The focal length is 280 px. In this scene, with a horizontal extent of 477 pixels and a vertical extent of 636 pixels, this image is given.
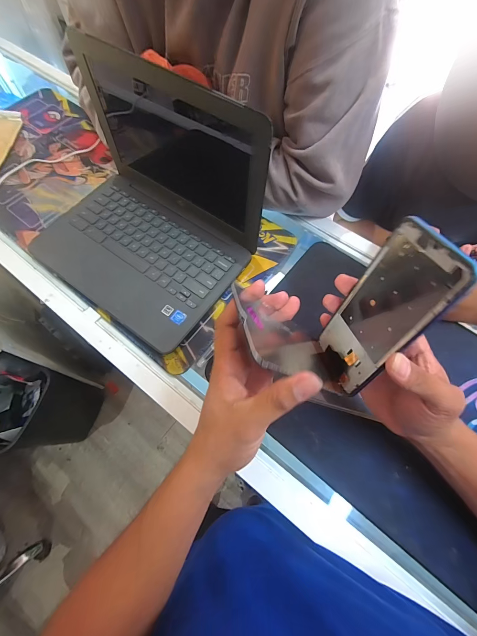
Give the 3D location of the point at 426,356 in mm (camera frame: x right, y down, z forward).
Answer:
(173, 36, 258)

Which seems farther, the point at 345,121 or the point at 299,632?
the point at 345,121

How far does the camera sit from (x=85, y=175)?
527 mm

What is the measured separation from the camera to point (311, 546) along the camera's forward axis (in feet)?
0.985

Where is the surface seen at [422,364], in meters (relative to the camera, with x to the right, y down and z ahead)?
(0.170, 0.043, 0.258)

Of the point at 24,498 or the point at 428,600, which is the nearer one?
the point at 428,600

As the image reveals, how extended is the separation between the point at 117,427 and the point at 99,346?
3.488 ft

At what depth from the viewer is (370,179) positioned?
499 millimetres

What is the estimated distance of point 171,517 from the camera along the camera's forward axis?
24.4 centimetres

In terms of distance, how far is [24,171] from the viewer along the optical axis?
0.524m

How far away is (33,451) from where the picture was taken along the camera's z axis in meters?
1.249

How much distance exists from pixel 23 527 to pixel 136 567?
1.414 metres

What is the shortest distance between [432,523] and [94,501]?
134.9 centimetres

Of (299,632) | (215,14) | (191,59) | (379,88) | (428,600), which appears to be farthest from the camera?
(191,59)

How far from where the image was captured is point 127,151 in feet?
1.869

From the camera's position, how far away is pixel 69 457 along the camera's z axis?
1.252 metres

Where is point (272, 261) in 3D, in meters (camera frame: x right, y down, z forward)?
(0.054, -0.090, 0.450)

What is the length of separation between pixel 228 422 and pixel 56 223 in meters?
0.450

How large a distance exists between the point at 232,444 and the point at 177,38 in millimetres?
583

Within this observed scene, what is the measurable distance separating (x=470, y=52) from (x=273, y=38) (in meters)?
0.357

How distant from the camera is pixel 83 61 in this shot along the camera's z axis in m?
0.361

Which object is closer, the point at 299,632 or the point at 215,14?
the point at 299,632

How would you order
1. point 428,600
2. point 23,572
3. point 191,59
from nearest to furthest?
point 428,600 < point 191,59 < point 23,572
